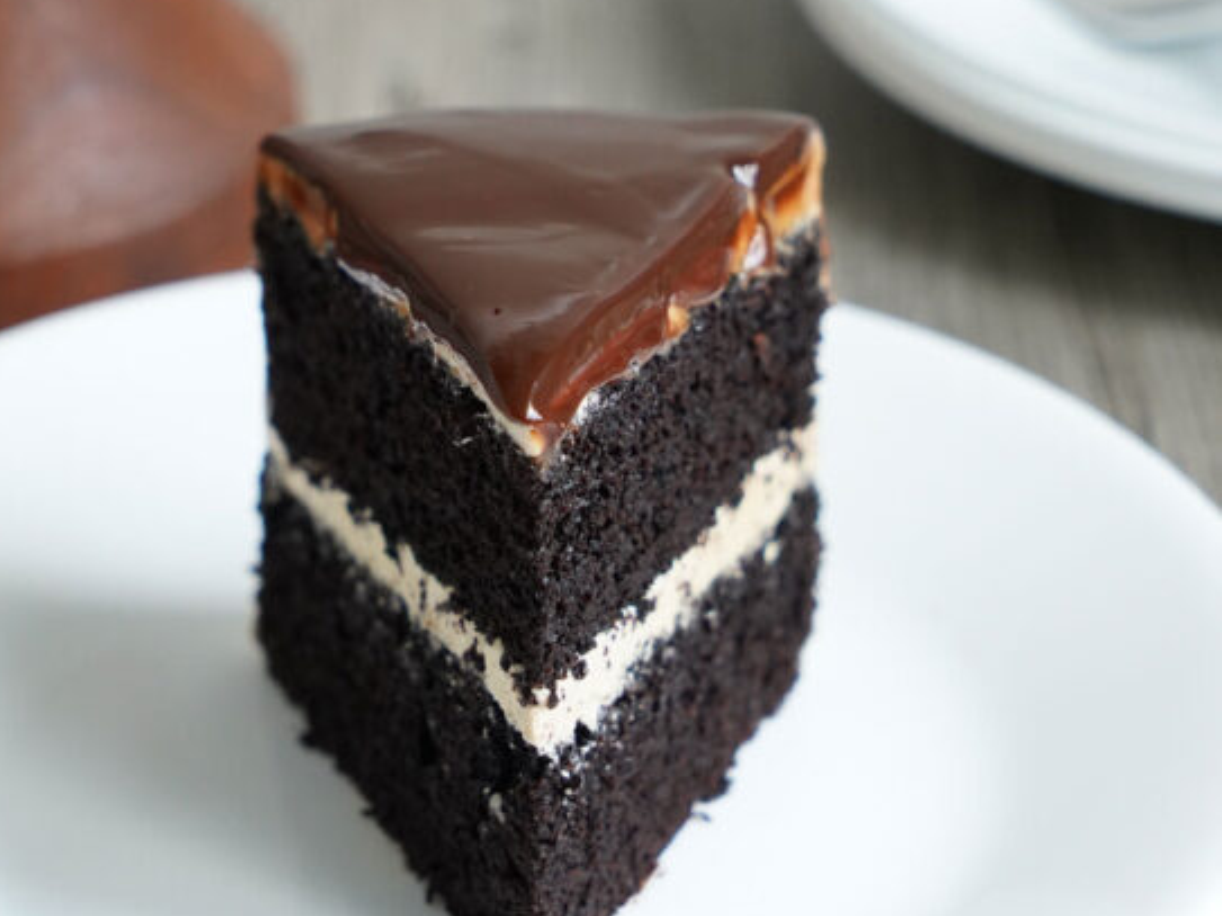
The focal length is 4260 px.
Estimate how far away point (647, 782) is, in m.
0.54
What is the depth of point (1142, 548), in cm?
56.5
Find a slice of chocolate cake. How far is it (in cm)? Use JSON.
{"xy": [541, 485], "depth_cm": 50.1}
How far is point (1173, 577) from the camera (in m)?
0.56
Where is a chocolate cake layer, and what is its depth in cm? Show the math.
Location: (496, 782)
Opposite edges: (307, 728), (737, 750)
Span in the image = √((737 - 307)² + (750 - 728)²) = 431 px
Actual span ≈ 5.4 cm
Distance = focal length × actual span / span in the image = 4260 × 5.4 / 431 = 53.4 cm
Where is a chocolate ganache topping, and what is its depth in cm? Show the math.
Location: (552, 228)
Opposite edges: (275, 201), (815, 214)
Span in the image = √((815 - 275)² + (214 - 201)²) = 540 px
Actual span ≈ 6.6 cm
Distance = focal length × actual span / span in the image = 4260 × 6.6 / 540 = 52.1 cm
